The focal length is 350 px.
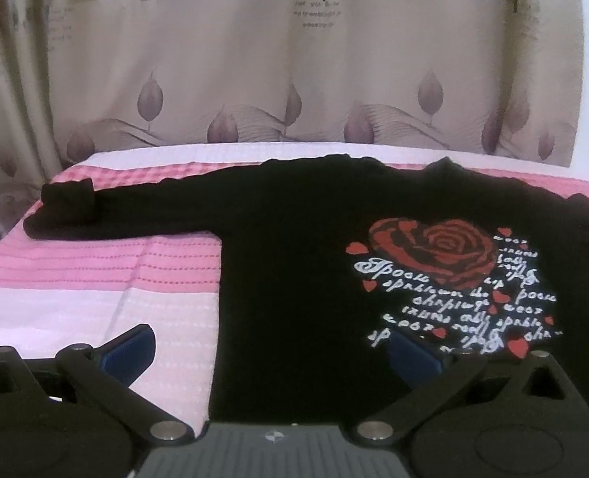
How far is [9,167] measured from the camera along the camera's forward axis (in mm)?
596

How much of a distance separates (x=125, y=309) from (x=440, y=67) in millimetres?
613

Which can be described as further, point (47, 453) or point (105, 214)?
point (105, 214)

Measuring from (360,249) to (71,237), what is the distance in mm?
331

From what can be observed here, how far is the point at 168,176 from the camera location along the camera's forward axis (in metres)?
0.50

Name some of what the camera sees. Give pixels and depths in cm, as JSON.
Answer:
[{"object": "pink striped bed cover", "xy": [88, 278], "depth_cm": 30.7}]

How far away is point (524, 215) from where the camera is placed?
40.9 centimetres

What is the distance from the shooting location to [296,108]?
1.869ft

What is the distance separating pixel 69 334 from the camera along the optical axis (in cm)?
24.8

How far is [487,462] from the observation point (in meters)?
0.04

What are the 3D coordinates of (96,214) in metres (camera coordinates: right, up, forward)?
(-0.247, 0.032, 0.389)

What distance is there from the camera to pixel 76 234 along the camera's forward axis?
36.0cm

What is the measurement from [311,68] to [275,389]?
0.50m

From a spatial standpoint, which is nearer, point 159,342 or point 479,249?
point 159,342

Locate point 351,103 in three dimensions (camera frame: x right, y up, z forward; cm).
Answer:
(10.2, 23.8, 58.0)

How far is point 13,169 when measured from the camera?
0.60 m

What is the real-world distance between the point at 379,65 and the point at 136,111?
0.44m

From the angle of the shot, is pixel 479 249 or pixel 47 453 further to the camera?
pixel 479 249
